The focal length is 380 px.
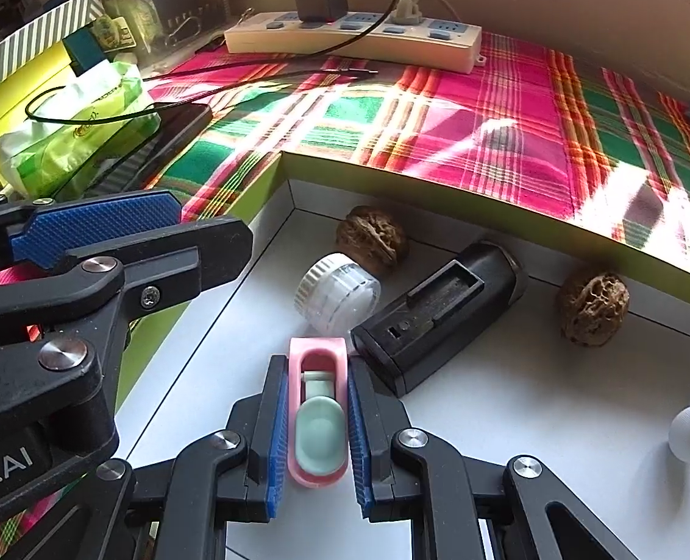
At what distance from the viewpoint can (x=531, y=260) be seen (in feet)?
0.448

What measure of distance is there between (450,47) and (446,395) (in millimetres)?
263

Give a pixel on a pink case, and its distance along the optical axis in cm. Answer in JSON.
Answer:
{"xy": [317, 413], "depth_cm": 9.9}

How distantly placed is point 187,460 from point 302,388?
0.153 feet

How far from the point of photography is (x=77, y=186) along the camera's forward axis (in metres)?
0.213

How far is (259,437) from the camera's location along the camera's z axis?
0.078m

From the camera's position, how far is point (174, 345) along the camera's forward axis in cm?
12.5

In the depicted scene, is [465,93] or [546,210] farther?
[465,93]

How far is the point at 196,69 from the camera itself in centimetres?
31.7

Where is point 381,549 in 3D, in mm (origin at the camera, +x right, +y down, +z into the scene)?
(13, 85, 95)

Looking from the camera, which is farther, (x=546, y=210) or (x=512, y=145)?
(x=512, y=145)

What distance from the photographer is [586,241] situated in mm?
119

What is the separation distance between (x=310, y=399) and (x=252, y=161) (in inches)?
6.04

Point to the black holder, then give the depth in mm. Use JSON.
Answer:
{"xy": [438, 316], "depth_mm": 119}

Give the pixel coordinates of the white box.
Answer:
(621,504)

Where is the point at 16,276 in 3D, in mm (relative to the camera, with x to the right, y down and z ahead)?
(-213, -1, 175)

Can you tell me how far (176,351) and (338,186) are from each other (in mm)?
92

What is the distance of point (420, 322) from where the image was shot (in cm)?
11.9

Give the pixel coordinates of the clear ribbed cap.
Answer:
(337, 290)

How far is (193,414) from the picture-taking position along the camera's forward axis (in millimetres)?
124

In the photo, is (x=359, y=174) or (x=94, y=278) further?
(x=359, y=174)
